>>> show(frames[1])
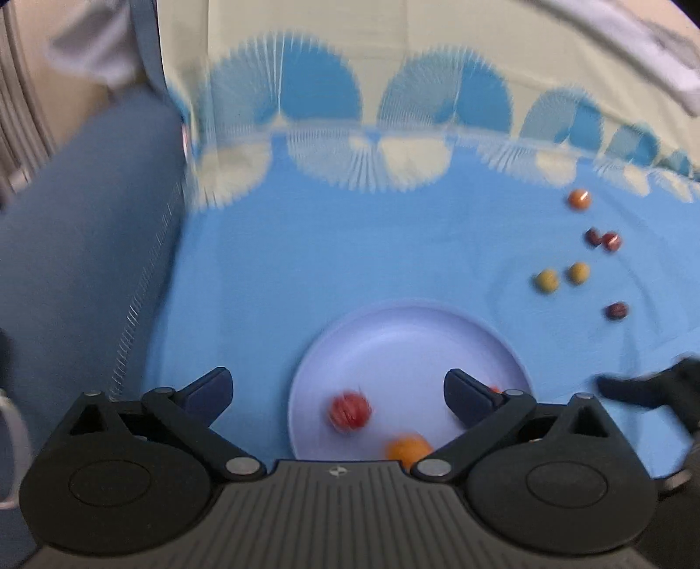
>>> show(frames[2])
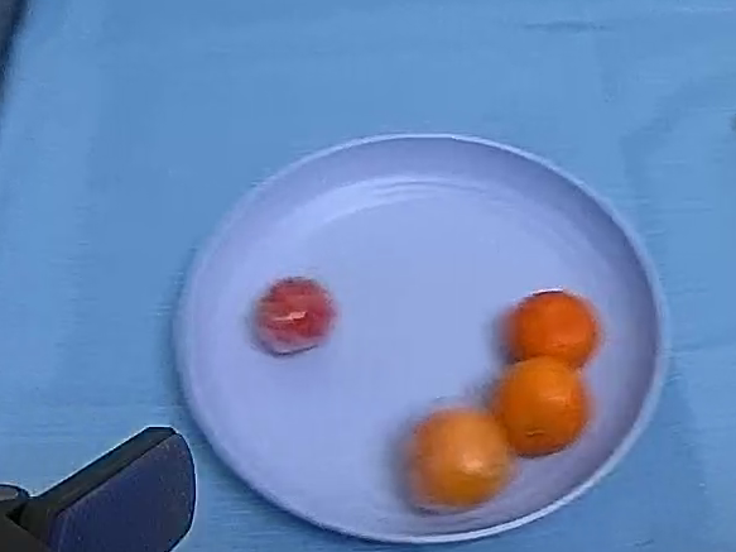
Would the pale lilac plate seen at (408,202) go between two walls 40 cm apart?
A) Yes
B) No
A
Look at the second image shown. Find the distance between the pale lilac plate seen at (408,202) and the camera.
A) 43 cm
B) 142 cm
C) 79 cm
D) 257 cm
A
